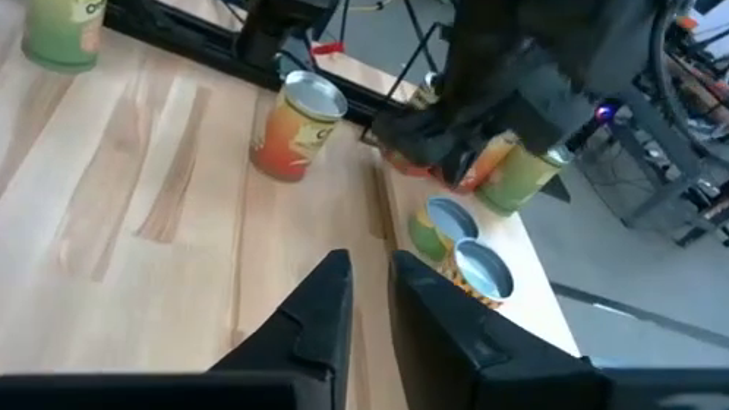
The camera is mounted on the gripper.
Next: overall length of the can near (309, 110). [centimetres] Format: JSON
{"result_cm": 11.5}
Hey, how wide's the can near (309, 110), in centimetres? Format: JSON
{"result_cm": 5.9}
